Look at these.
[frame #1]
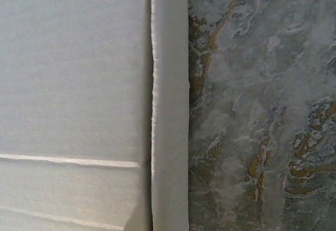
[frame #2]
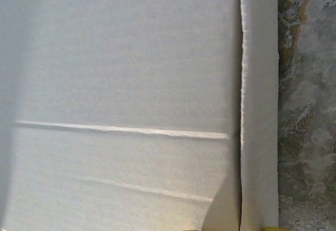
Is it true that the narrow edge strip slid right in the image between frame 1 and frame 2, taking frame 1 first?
Yes
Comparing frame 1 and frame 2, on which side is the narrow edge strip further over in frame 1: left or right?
Left
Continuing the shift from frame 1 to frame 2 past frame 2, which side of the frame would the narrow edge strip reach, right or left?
Right
